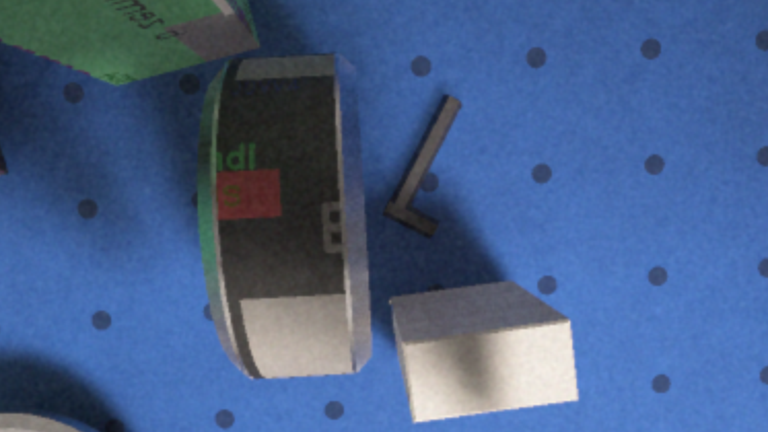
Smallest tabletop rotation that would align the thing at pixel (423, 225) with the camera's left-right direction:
63 deg
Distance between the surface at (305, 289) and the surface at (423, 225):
84 millimetres
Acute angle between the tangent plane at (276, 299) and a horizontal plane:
21 deg
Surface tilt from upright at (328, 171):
74 deg
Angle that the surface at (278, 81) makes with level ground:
50 deg
